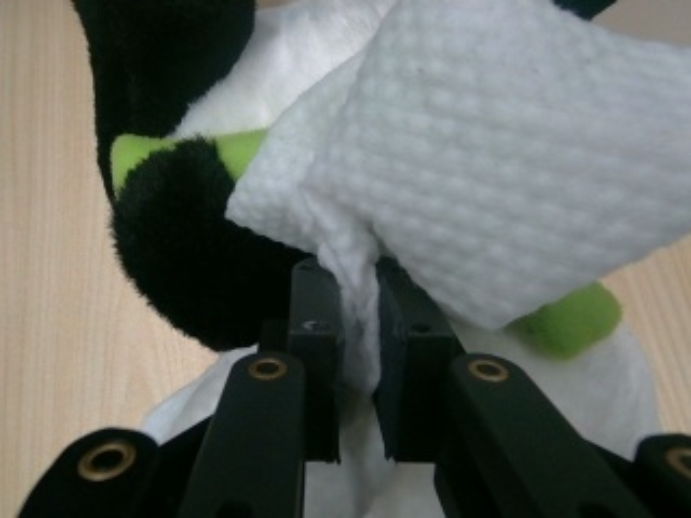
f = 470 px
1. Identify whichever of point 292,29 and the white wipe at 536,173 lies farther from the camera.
Probably point 292,29.
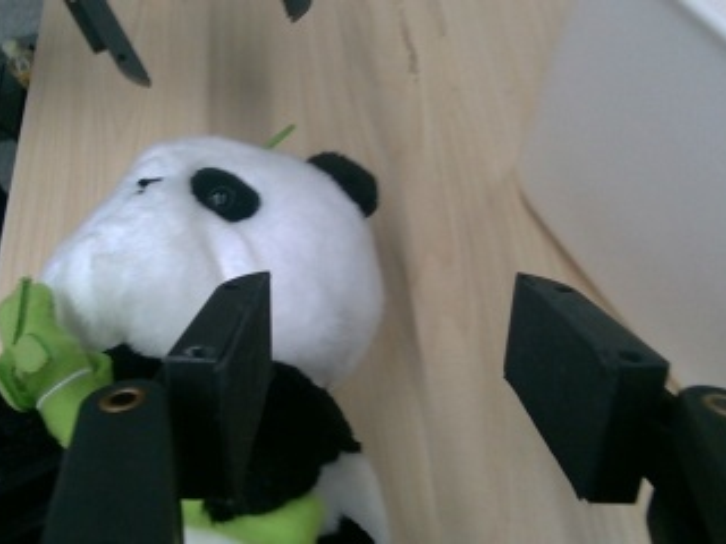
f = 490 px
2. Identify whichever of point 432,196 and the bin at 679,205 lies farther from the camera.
Probably point 432,196.
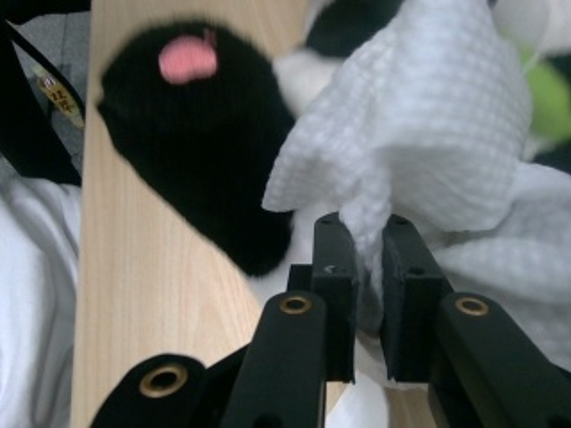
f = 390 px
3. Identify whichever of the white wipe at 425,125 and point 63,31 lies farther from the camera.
Probably point 63,31.
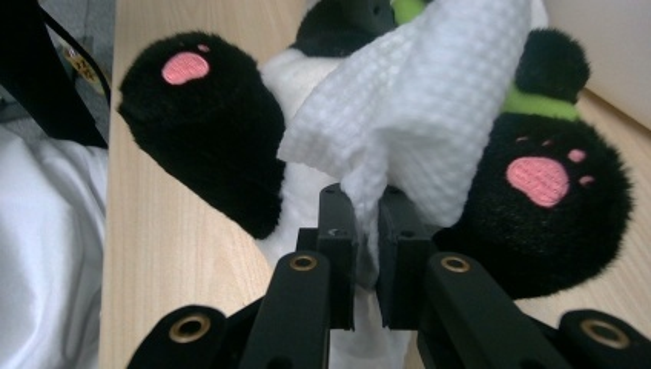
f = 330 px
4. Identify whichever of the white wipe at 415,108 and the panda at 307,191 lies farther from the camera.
Probably the panda.
